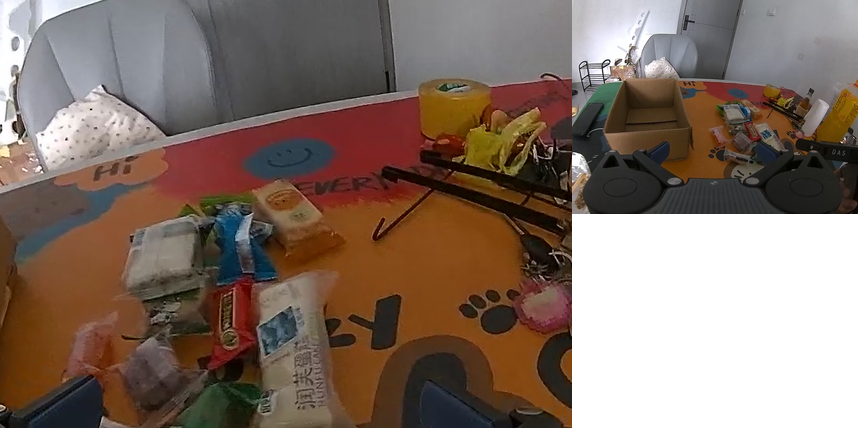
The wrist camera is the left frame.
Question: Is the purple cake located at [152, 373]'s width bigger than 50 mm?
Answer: no

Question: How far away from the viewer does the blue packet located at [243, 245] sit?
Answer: It's about 373 mm away.

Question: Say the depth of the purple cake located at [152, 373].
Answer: It's about 292 mm away.

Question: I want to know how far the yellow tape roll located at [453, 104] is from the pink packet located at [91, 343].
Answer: Around 408 mm, point to point.

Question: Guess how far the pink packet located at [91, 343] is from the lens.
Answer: Somewhere near 334 mm.

